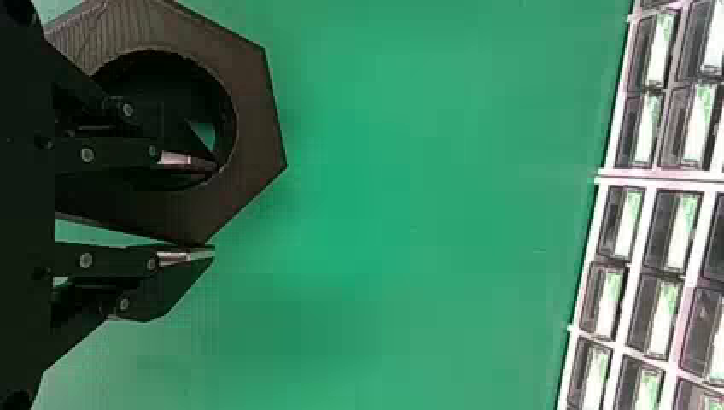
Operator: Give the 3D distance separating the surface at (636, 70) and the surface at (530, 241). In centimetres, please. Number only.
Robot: 20.1
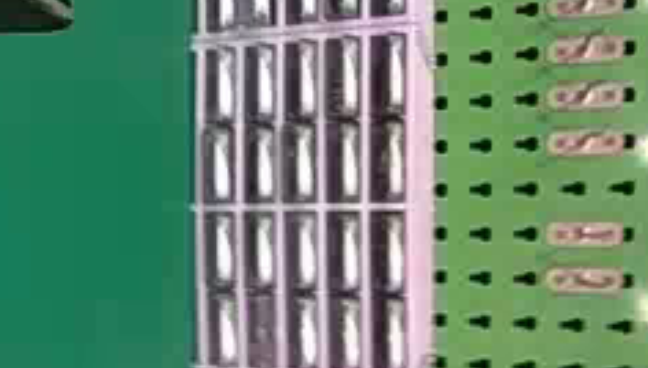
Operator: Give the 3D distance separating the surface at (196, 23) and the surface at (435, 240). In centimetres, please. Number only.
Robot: 34.5
